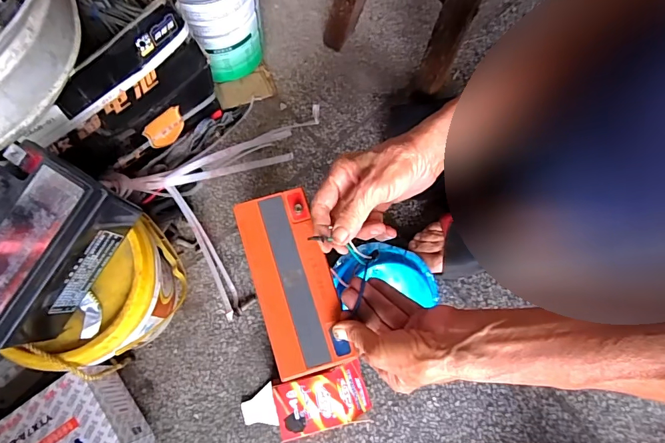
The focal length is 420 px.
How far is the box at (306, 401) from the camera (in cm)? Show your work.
Edge pixels: (243, 421), (366, 388)
Physical span ≈ 15.4 cm
Apparent span = sqrt((366 - 243)^2 + (421 - 388)^2) = 127 px
Depth = focal length * physical span / apparent span = 420 * 15.4 / 127 = 50.9 cm
